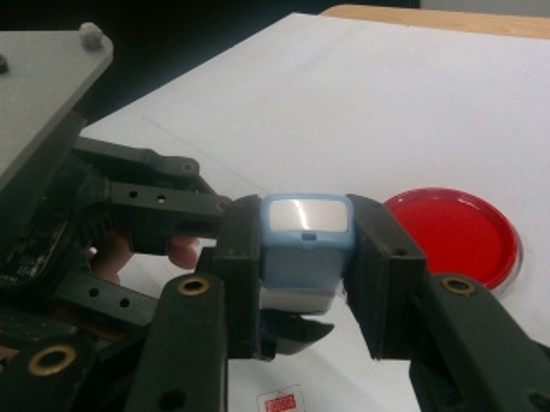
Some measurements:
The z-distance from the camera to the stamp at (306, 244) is 0.086 metres.
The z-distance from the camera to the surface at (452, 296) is 0.067 metres.
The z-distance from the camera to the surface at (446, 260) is 0.195 metres.
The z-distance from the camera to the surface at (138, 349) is 0.065 metres.
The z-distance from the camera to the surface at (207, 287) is 0.069 metres.
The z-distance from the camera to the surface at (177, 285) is 0.069 metres.
